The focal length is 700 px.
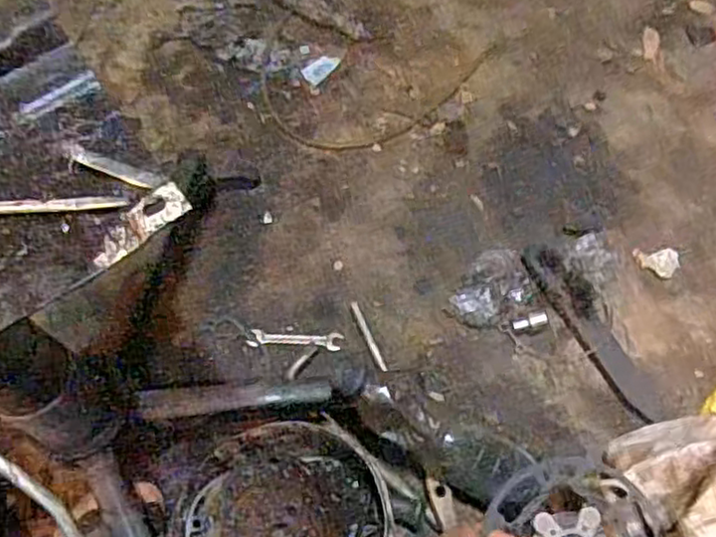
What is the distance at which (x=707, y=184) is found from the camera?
2.899ft

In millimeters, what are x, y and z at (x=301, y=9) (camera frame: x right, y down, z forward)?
(-80, -369, 1000)

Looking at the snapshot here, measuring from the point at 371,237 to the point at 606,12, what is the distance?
507 mm

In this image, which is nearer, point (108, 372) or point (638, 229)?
point (108, 372)

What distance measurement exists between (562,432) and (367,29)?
60.8 cm

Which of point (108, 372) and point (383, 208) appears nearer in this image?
point (108, 372)

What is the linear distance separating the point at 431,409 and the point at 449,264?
0.23 metres

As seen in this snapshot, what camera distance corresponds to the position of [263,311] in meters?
0.80

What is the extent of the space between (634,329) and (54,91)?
64.2 centimetres

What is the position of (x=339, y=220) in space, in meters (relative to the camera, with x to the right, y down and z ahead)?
(-0.022, -0.059, 0.856)

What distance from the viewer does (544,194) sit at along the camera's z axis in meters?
0.87

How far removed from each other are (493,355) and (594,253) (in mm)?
179

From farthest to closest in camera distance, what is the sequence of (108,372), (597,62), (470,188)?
(597,62) > (470,188) > (108,372)

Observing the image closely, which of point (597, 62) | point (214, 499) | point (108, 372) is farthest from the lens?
point (597, 62)

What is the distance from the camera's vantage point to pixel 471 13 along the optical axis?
1029mm

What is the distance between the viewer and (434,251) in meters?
0.83

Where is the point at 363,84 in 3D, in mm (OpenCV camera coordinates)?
(7, -251, 957)

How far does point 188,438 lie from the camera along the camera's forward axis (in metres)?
0.65

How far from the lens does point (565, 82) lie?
96.1 cm

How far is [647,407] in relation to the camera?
736 mm

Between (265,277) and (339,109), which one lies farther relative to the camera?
(339,109)

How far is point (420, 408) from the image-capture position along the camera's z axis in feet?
2.07

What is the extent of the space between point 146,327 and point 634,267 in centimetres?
55.9
